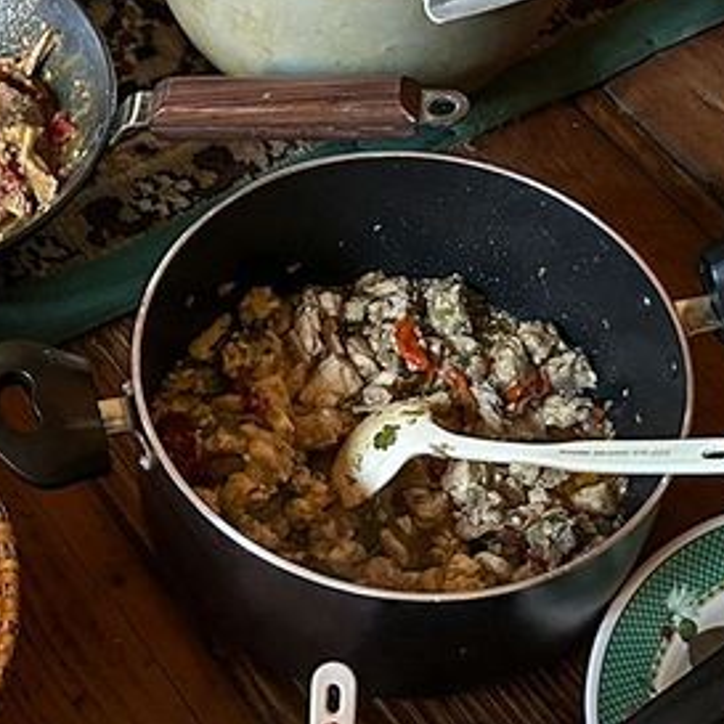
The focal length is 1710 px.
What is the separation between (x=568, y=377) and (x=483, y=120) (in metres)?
0.29

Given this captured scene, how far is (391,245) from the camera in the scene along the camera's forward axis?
3.17 ft

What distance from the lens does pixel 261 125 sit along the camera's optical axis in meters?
1.02

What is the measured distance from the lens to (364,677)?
0.83 metres

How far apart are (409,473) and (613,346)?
0.13m

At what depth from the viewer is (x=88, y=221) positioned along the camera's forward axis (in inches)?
43.5

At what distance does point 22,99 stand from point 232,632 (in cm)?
42

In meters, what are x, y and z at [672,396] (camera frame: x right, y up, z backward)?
(0.16, -0.02, -0.87)

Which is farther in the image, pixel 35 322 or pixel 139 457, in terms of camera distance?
pixel 35 322

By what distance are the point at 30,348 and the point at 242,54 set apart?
0.36 metres

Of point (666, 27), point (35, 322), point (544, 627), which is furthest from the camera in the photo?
point (666, 27)

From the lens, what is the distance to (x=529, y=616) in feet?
2.58

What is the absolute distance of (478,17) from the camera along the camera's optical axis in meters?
1.07

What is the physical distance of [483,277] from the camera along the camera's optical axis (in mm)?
972

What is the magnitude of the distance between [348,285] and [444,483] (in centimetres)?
15

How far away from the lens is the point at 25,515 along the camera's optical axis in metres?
0.96

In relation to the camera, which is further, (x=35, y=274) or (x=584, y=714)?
(x=35, y=274)

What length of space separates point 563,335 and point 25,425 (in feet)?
1.02

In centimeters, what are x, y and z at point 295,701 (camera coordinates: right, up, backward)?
(-4, -18, -90)

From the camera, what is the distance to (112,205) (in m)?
1.12

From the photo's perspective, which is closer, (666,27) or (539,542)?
(539,542)

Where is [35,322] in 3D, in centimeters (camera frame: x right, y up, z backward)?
(-20, 2, -104)

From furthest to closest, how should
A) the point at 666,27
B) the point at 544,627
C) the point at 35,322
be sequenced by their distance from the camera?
the point at 666,27, the point at 35,322, the point at 544,627
